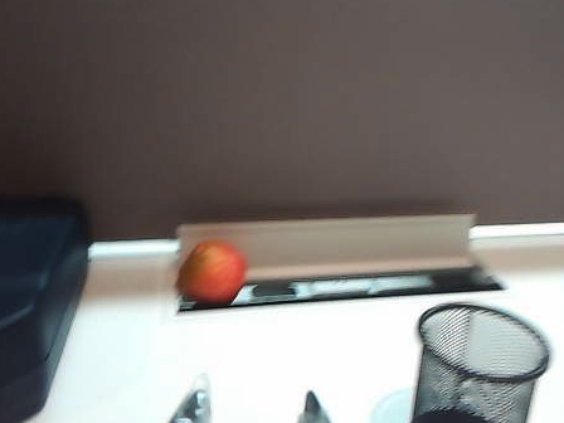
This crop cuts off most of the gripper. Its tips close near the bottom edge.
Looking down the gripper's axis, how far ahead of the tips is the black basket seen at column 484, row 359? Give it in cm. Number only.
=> 25.5
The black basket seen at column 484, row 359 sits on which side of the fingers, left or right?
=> right
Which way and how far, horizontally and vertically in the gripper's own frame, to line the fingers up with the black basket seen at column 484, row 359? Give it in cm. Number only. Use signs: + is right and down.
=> 14.0, 24.8
